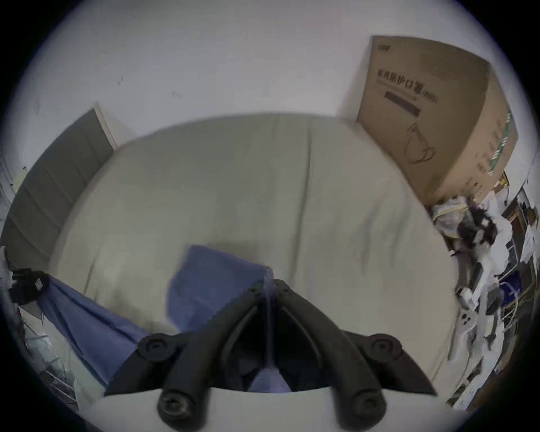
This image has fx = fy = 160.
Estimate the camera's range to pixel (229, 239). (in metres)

about 0.285m

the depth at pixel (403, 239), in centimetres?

about 27.1cm

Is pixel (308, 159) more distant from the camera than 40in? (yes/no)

no

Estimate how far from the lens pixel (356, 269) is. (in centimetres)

about 24.4cm

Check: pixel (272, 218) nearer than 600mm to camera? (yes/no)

yes

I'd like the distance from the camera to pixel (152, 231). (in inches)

about 11.7in

